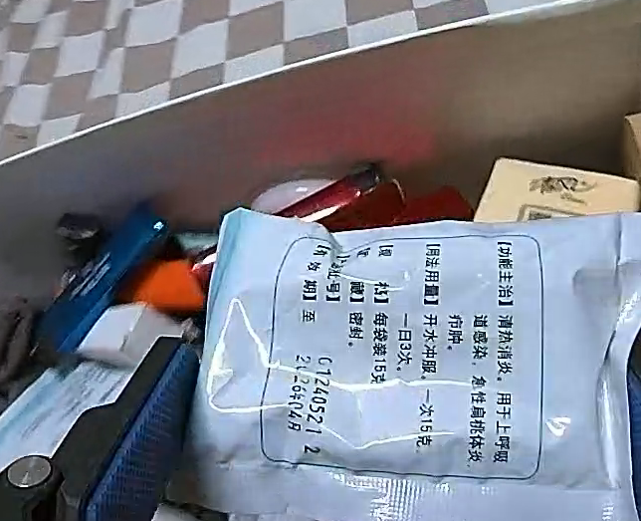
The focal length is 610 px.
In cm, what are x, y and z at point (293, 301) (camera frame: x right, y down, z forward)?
(-0.5, 0.8, 11.4)

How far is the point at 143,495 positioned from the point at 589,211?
0.502 ft

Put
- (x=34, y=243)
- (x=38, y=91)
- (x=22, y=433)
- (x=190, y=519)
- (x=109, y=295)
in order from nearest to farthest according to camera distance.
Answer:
(x=190, y=519)
(x=22, y=433)
(x=109, y=295)
(x=34, y=243)
(x=38, y=91)

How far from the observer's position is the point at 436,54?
0.17 meters

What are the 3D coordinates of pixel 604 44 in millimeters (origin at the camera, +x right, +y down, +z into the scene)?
(86, -65, 165)

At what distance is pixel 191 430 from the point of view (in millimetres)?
110

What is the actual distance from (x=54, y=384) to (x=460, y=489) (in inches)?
7.01

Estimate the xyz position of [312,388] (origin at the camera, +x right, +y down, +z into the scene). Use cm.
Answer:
(-0.2, 2.2, 10.6)

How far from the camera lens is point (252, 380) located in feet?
0.36

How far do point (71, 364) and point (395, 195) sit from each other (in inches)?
5.70

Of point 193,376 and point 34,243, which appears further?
point 34,243

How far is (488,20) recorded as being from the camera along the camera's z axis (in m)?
0.16

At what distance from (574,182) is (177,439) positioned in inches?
5.90

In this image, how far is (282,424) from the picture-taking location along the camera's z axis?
10.5 cm

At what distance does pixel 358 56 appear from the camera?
176 mm

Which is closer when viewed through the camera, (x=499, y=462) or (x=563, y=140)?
(x=499, y=462)

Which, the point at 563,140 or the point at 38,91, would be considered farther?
the point at 38,91

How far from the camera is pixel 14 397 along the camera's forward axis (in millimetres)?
226

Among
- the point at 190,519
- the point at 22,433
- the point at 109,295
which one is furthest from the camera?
the point at 109,295

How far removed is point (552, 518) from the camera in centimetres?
9.3

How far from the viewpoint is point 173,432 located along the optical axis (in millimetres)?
103

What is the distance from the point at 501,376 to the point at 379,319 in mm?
24

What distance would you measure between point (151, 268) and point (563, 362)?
0.583ft
